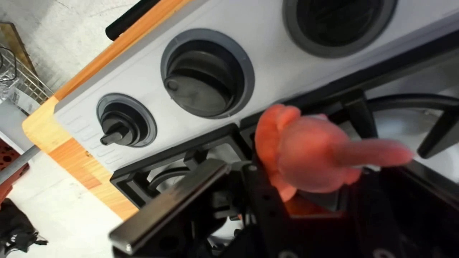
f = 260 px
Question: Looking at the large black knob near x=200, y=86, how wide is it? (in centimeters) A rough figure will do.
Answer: 5cm.

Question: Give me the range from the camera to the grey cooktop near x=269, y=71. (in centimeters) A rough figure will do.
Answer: 15cm.

